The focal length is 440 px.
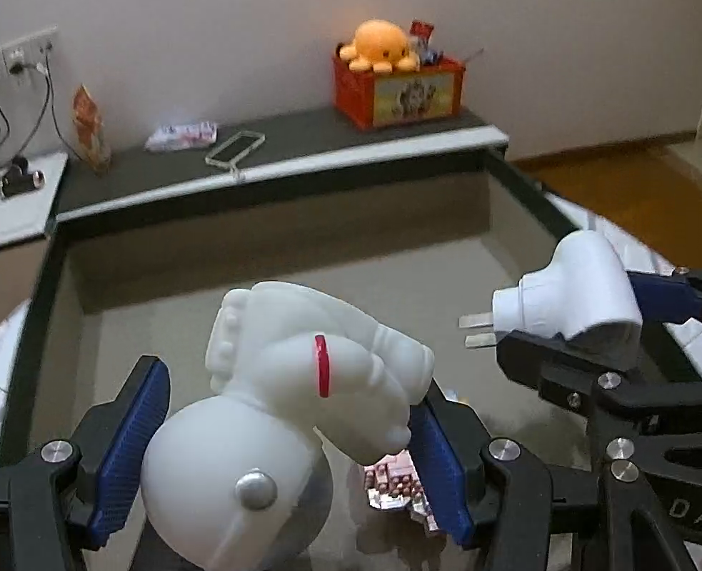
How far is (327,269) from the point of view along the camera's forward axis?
10.33 inches

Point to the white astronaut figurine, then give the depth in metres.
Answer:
[287,409], 0.084 metres

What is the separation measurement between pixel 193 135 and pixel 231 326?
1.08 metres

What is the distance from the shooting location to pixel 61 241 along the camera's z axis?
0.676ft

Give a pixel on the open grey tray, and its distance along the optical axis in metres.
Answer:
(51, 294), 0.187 metres

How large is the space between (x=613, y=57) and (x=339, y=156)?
1.52m

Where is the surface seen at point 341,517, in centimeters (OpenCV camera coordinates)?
(0.0, 9.3, 16.0)

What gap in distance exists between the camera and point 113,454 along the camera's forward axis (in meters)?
0.07

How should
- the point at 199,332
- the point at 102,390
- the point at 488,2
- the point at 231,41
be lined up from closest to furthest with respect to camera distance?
1. the point at 102,390
2. the point at 199,332
3. the point at 231,41
4. the point at 488,2

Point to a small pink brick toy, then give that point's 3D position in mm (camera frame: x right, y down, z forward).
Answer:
(394,487), at (18, 73, 147)

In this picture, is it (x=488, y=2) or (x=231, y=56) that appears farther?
(x=488, y=2)

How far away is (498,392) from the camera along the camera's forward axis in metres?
0.20

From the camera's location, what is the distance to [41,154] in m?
0.95

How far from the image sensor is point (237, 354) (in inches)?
3.57

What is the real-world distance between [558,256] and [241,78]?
1.13 meters

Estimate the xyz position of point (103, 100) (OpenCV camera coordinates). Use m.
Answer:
(-0.633, -0.482, 0.943)

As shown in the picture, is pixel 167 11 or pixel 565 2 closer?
pixel 167 11

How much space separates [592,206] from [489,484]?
181.1 cm

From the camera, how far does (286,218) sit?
25.2cm

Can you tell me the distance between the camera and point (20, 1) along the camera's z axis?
0.66m
